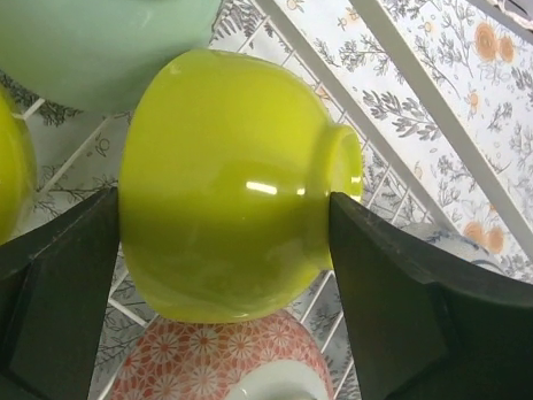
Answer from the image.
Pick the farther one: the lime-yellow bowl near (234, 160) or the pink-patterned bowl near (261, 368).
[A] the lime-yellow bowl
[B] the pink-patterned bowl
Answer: B
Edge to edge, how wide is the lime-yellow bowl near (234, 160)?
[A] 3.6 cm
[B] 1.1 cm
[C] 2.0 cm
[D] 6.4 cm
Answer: D
